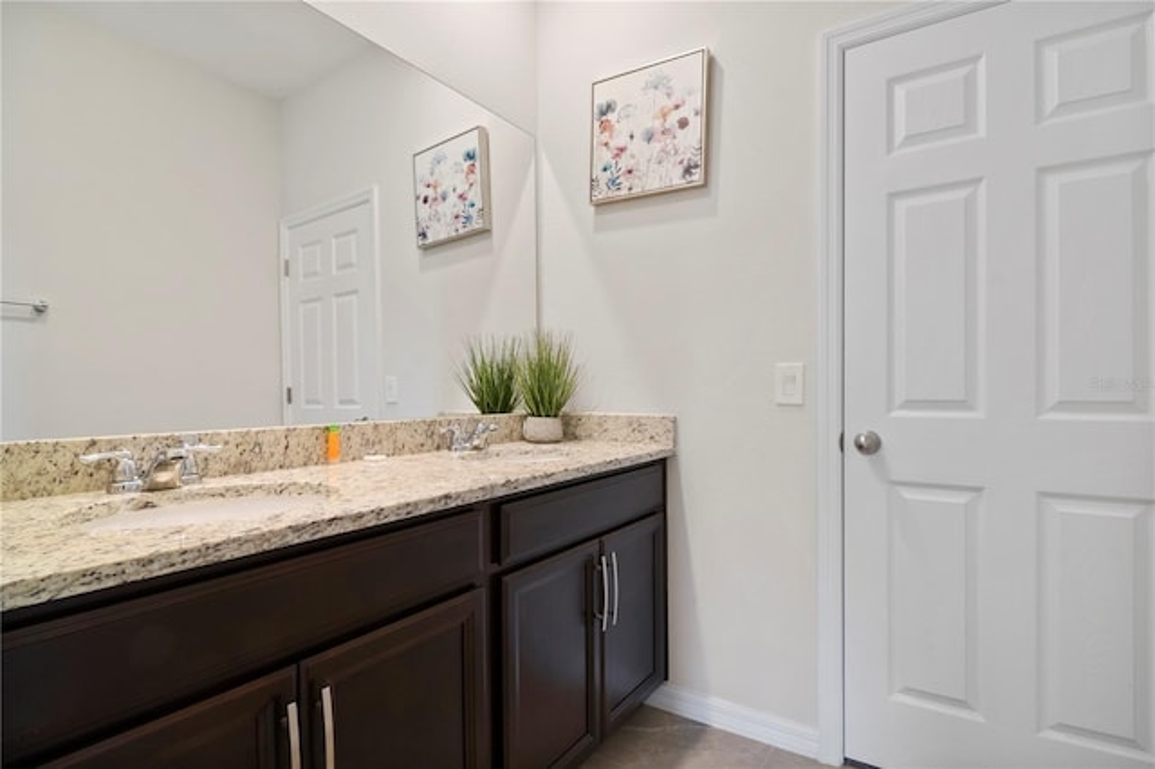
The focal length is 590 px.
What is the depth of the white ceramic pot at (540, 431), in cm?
207.2
